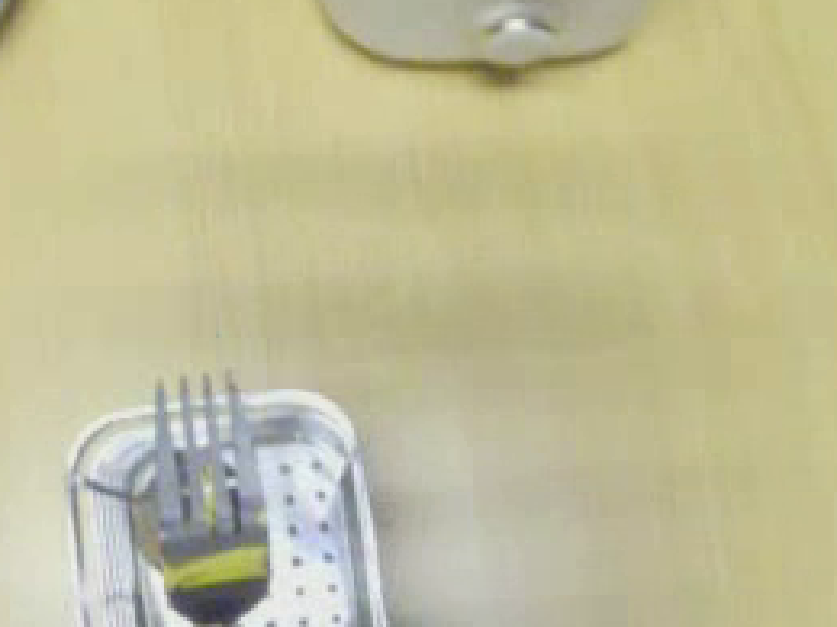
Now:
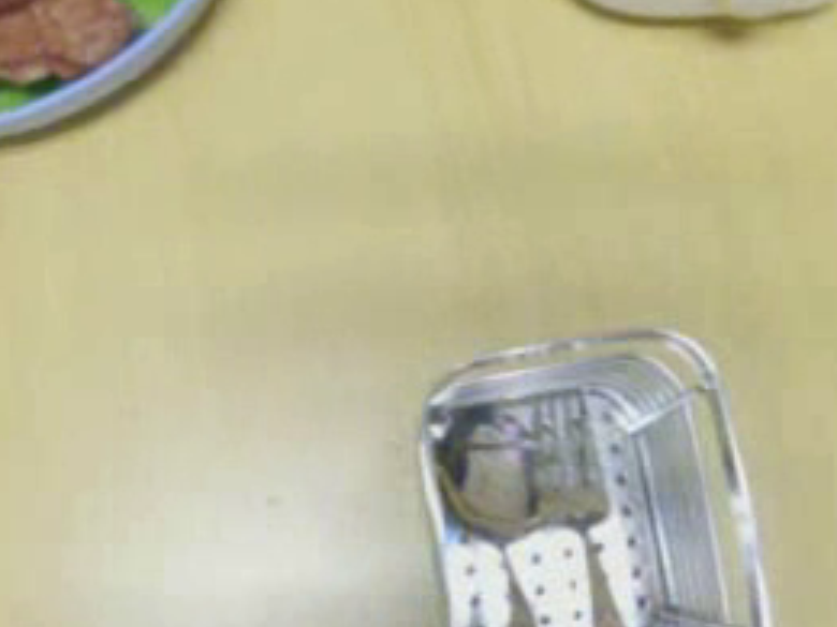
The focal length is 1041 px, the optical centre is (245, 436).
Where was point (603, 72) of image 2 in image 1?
[365, 116]
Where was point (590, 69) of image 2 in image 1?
[352, 112]
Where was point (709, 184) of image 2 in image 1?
[456, 230]
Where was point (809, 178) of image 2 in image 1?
[566, 226]
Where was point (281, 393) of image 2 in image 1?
[12, 422]
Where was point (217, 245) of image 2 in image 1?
out of view
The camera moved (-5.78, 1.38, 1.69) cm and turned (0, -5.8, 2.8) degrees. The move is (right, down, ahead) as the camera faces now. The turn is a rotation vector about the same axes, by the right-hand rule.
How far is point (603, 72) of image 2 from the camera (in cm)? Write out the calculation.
Same point in image 1: (365, 116)
Lens distortion: too large to triangulate
Estimated depth ≈ 34.5 cm
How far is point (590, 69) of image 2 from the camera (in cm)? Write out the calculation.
Same point in image 1: (352, 112)
Lens distortion: too large to triangulate
Estimated depth ≈ 34.6 cm
